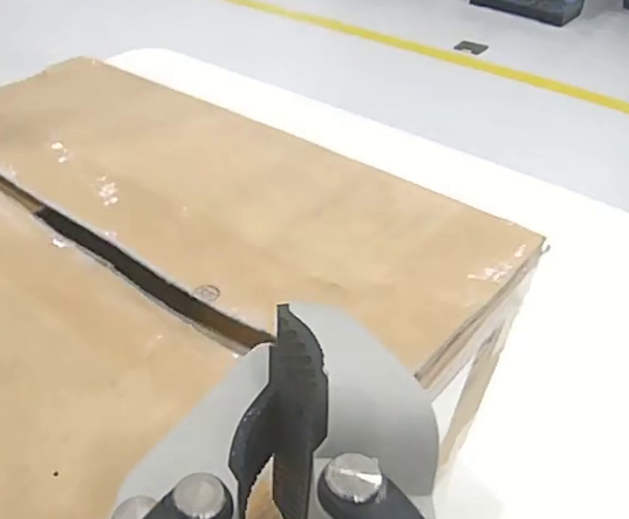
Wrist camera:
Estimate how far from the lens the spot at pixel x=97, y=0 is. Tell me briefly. The spot at pixel x=97, y=0 lies at roughly 2.892 m from the camera.
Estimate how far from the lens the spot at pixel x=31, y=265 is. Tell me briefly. The spot at pixel x=31, y=265 lies at roughly 0.210 m from the camera.
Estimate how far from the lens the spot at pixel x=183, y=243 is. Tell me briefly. The spot at pixel x=183, y=243 lies at roughly 0.220 m from the camera.
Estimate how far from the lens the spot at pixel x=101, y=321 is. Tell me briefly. The spot at pixel x=101, y=321 lies at roughly 0.189 m from the camera.
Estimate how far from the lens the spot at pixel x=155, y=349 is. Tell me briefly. The spot at pixel x=155, y=349 lies at roughly 0.179 m from the camera.
